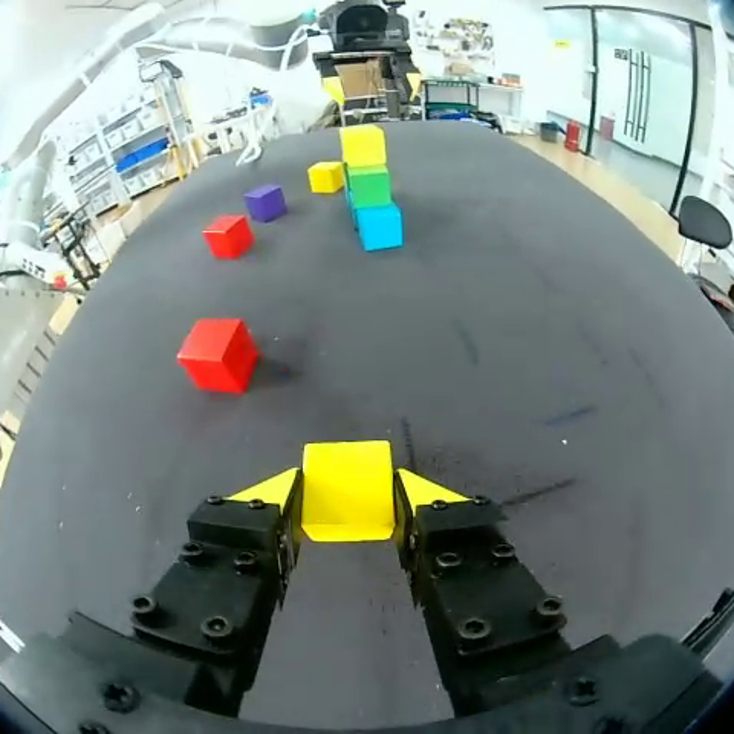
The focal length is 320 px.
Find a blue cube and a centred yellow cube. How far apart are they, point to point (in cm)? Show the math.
Blue cube: pixel (378, 222), depth ~ 23.1 cm
Centred yellow cube: pixel (361, 141), depth ~ 21.4 cm
Difference across the image ~ 6.8 cm
Depth difference = 23.1 - 21.4 = 1.7 cm
Total distance = sqrt(difference across the image**2 + depth difference**2) = sqrt(6.8**2 + 1.7**2) = 7.0 cm
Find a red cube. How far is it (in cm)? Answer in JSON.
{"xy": [219, 355], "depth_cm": 15.1}
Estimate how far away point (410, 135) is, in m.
0.505
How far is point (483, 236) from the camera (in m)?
0.248
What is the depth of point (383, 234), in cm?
23.8
